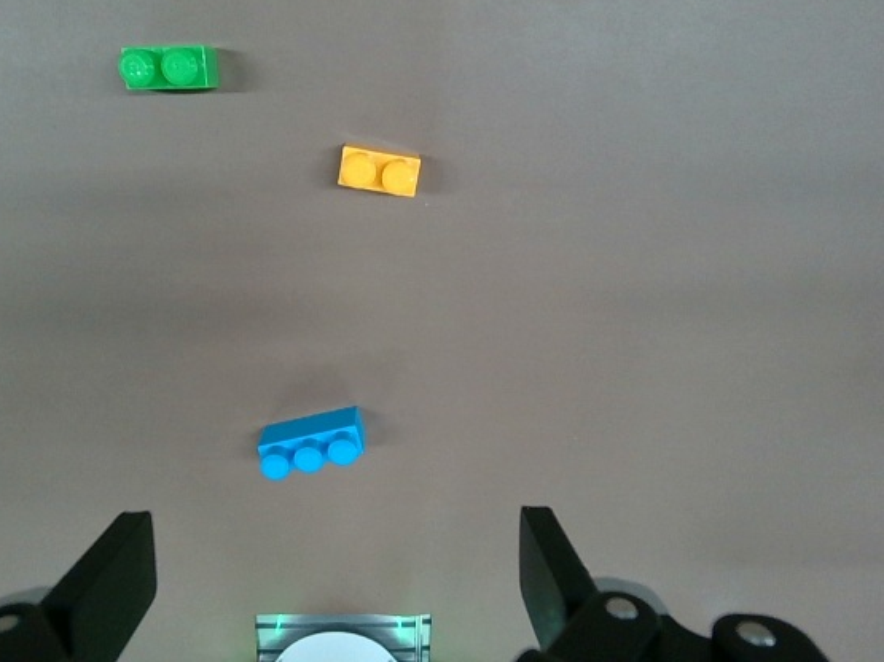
Question: Which would survive longer if the image were gradually cropped from the right: the green two-stud brick at column 188, row 66 or the yellow block at column 365, row 169? Return JSON.
Answer: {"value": "the green two-stud brick"}

Question: If a robot wrongly reported which side of the green two-stud brick at column 188, row 66 the yellow block at column 365, row 169 is on, what did it report, right or left? Return JSON.
Answer: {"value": "left"}

